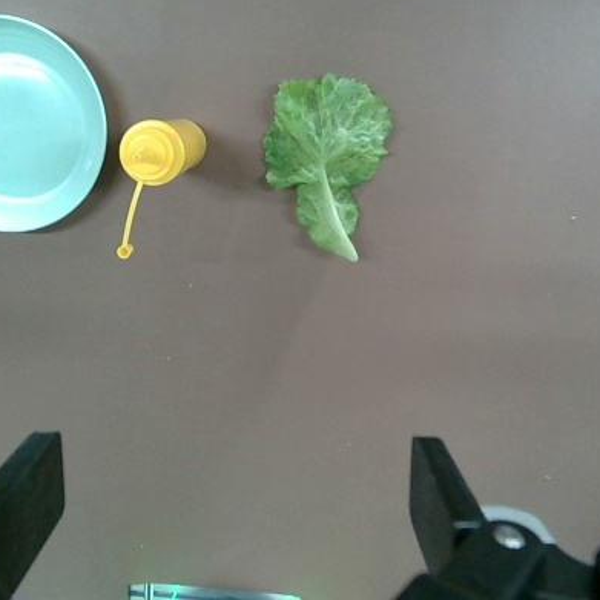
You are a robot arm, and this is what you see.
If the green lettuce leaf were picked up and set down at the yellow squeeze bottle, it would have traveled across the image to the left.
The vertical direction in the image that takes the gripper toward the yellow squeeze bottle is up.
